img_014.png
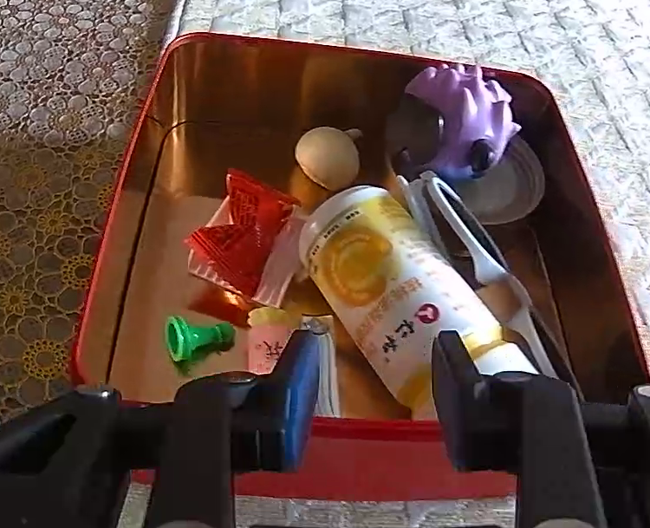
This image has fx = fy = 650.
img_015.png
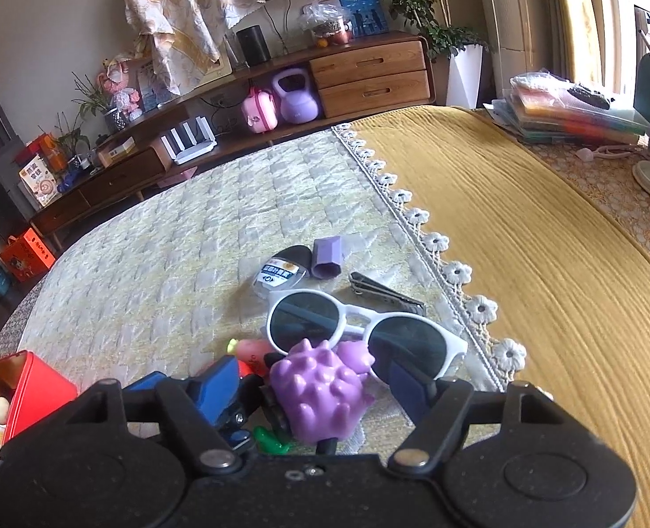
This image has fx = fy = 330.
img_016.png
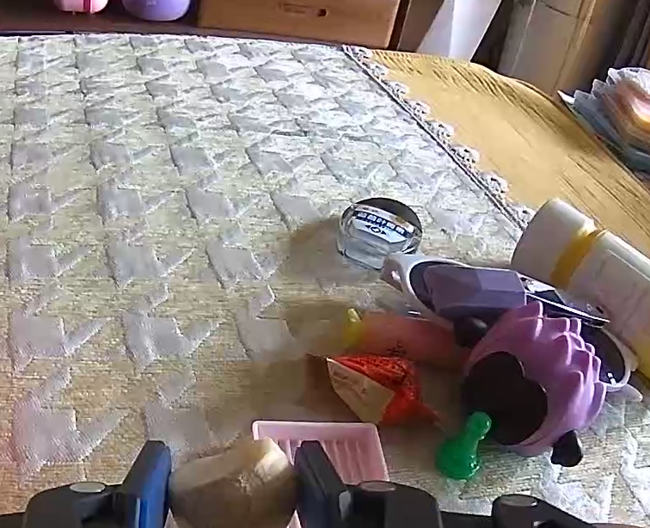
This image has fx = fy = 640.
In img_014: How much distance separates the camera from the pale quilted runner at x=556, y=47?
43.6cm.
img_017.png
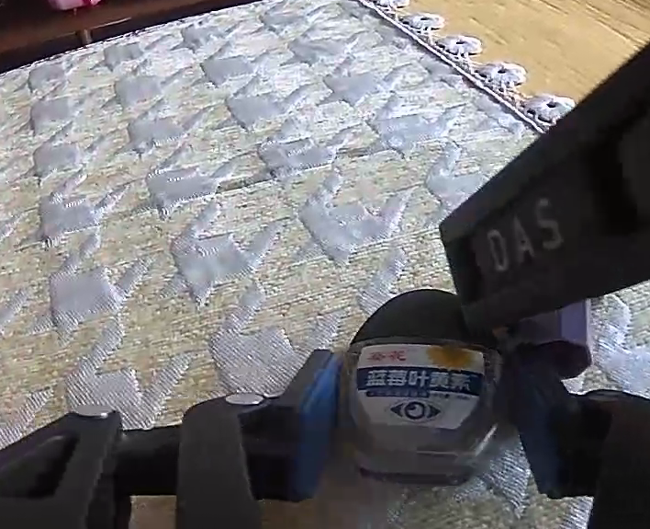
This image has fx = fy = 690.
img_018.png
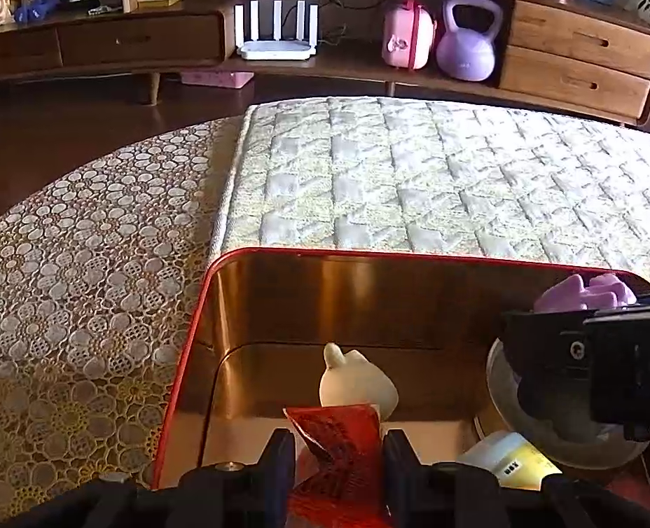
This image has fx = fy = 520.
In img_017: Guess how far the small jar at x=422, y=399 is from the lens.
14.7cm.
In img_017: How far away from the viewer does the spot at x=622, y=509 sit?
6.7cm.
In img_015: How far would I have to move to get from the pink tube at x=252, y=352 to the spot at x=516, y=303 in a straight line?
16.9cm.
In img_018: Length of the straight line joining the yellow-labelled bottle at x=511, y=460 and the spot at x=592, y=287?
6.7cm.
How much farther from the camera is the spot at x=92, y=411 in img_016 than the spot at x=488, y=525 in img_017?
5.9cm.
